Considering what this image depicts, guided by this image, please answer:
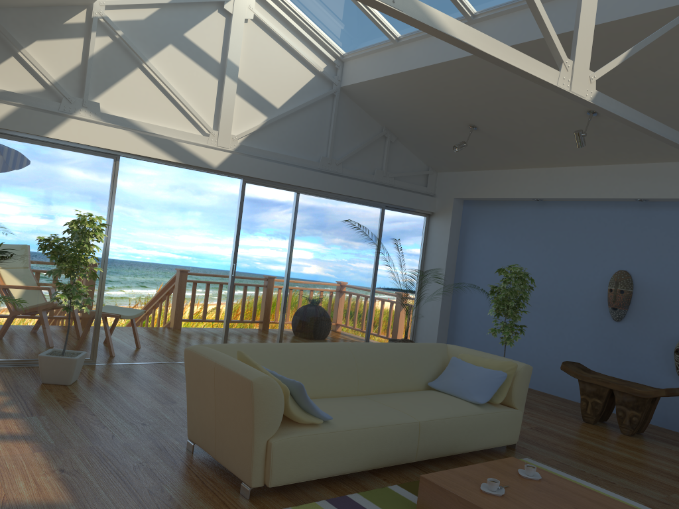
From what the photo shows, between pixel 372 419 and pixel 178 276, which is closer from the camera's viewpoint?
pixel 372 419

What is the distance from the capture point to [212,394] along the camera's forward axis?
10.9 feet

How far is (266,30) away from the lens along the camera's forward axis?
6346 millimetres

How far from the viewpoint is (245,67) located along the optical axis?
6.23 m

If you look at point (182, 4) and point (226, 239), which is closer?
point (182, 4)

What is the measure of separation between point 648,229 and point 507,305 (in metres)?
1.64

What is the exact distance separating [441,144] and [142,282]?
757cm

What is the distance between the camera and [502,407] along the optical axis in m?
4.25

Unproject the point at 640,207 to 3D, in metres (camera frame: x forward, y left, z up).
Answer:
(6.04, -3.09, 0.48)

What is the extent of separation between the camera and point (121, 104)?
548 cm

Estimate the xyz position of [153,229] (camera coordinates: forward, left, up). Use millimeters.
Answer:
(12258, 3877, 518)

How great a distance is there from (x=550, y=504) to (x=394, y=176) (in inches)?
204

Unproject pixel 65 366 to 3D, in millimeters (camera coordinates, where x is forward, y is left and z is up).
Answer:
(4661, 2174, -886)

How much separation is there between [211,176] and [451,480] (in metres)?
10.6

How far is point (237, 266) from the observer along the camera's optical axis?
20.7 feet

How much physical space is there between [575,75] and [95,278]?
3.80 metres

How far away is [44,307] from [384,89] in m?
4.12

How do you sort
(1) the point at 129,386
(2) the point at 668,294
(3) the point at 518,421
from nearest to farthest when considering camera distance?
(3) the point at 518,421 < (1) the point at 129,386 < (2) the point at 668,294

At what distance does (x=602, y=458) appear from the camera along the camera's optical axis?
4442 millimetres

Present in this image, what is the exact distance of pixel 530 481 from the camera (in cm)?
317

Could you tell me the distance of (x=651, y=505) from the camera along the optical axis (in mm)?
3613

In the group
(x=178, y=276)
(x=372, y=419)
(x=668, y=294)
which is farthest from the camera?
(x=178, y=276)
